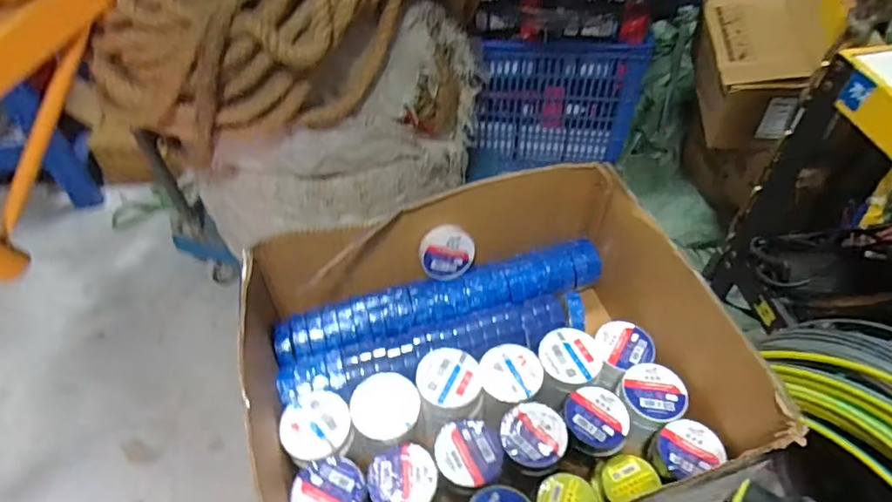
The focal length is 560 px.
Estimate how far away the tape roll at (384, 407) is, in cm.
59.2
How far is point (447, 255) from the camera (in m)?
0.696
